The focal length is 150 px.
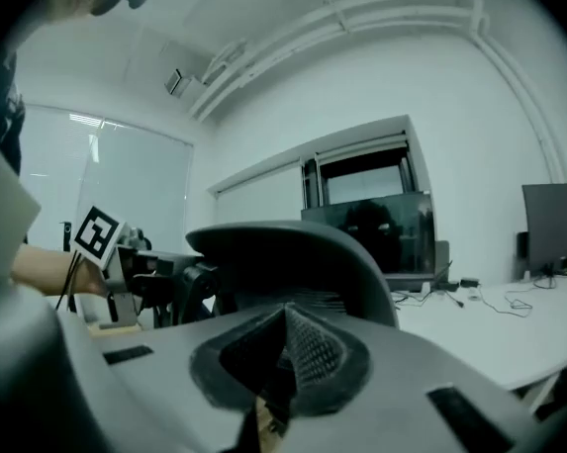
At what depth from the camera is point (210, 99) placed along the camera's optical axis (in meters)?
1.57

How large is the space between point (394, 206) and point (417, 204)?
0.10 meters

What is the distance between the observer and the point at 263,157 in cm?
139.9

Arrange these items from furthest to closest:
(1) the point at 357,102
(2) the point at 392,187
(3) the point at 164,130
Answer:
(3) the point at 164,130, (2) the point at 392,187, (1) the point at 357,102

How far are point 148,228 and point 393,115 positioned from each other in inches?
98.07

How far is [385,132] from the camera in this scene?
35.49 inches

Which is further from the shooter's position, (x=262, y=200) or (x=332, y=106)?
(x=262, y=200)

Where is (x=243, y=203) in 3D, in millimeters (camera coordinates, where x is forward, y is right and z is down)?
(1731, -469, -277)

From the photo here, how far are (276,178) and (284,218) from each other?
1.401ft

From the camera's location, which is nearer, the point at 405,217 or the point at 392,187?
the point at 405,217

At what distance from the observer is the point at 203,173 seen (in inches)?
77.16

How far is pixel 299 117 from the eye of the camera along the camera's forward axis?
119.6 centimetres

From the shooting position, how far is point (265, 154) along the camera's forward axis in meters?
1.39

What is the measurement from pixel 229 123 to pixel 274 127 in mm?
998

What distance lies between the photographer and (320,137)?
1.07 m

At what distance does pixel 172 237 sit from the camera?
1.59 metres

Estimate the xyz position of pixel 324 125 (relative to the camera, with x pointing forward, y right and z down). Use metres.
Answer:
(1.055, 0.325, -0.816)

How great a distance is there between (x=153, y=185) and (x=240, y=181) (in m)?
1.08

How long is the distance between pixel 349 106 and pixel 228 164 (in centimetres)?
147.2

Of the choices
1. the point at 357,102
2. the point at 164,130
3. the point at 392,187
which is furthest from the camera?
the point at 164,130

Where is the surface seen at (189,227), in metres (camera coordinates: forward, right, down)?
(1.759, -1.223, 0.014)

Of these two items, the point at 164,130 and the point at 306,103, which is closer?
the point at 306,103

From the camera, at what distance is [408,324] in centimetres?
36.8
